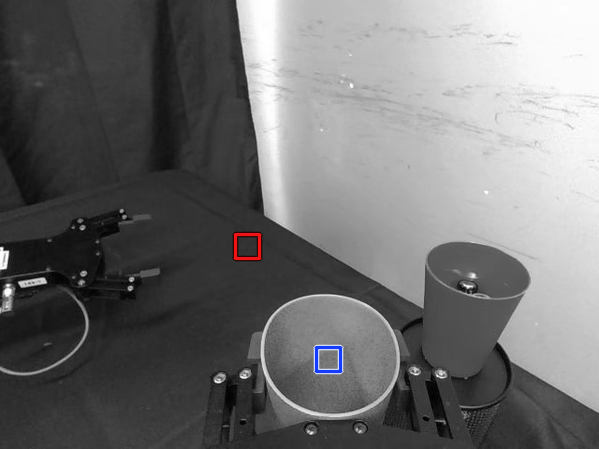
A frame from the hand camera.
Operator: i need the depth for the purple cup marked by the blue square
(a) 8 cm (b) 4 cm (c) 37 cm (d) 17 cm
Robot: d
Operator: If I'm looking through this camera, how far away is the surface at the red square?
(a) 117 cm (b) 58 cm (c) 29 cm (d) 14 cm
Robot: b
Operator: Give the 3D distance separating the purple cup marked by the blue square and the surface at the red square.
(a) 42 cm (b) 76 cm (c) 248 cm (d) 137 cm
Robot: a
